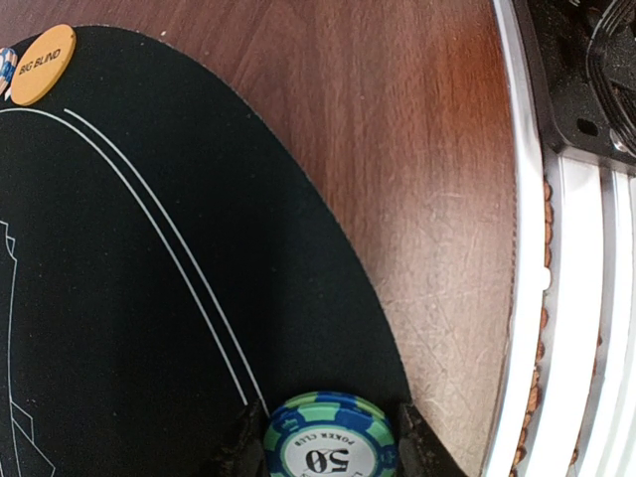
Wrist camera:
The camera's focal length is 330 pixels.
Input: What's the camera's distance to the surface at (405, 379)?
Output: 9.4 centimeters.
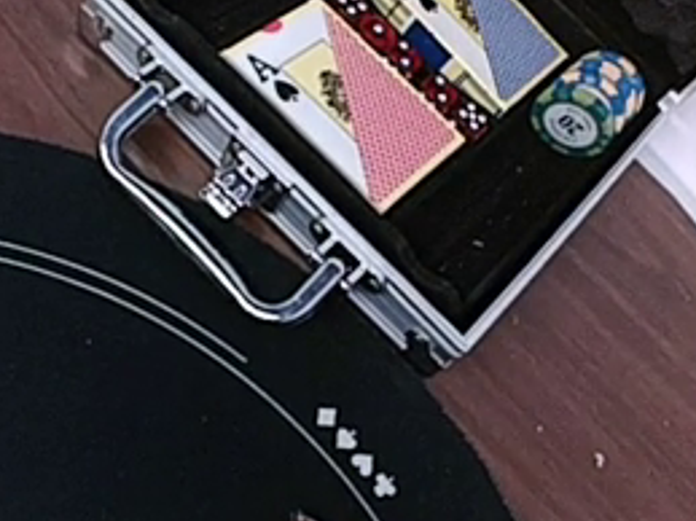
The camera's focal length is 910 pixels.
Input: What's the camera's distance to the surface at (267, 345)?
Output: 32.9 centimeters.
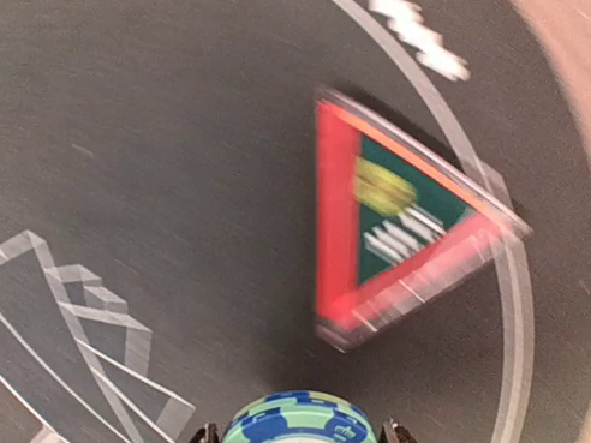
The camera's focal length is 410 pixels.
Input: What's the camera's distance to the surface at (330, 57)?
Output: 11.3 centimeters.
